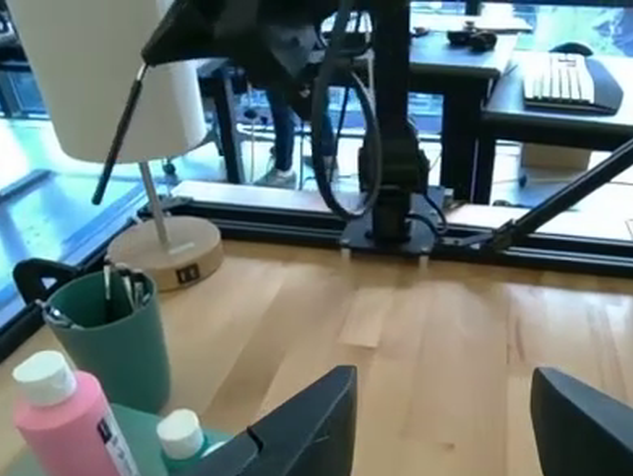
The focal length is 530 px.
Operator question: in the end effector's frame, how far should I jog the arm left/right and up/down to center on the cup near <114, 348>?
237 mm to the left, 127 mm down
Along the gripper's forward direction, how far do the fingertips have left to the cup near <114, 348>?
Approx. 284 mm
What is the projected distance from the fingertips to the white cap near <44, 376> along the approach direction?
Approx. 173 mm
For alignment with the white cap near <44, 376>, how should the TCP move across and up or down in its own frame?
215 mm to the left, 91 mm down
